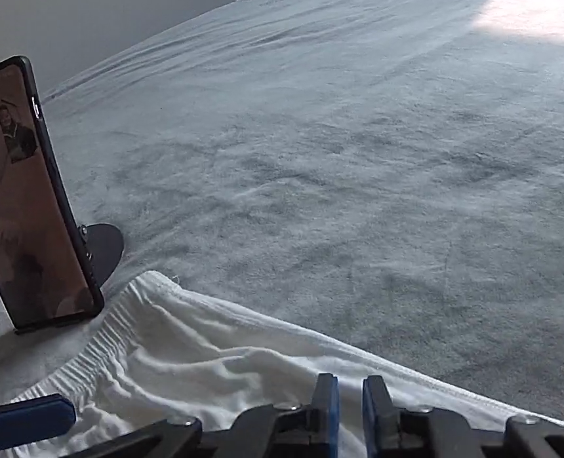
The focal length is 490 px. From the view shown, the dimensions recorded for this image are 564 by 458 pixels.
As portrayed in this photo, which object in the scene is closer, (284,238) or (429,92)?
(284,238)

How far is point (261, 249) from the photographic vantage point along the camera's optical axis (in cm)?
28.0

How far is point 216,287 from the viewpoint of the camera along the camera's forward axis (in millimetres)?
262

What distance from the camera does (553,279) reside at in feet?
0.659

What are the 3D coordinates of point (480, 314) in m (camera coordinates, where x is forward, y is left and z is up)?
(0.198, -0.086, -0.037)

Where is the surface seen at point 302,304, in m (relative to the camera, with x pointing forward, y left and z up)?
(0.235, -0.010, -0.036)

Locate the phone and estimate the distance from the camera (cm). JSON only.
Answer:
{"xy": [18, 198], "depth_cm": 26.4}

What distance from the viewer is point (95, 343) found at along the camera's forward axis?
9.04 inches

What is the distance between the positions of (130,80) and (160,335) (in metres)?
0.610

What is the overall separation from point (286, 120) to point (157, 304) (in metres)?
0.240

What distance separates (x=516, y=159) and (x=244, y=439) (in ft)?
0.871

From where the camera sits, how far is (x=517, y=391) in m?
0.164

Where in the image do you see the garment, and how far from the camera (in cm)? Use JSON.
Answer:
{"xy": [183, 363], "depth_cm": 21.0}

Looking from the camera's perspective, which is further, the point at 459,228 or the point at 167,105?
the point at 167,105

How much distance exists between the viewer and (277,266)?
264 mm

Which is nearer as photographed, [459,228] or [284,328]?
[284,328]

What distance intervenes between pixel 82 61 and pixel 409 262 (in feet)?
5.102

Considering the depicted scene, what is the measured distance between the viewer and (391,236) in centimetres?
25.8

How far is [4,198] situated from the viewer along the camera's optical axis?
26.5 cm
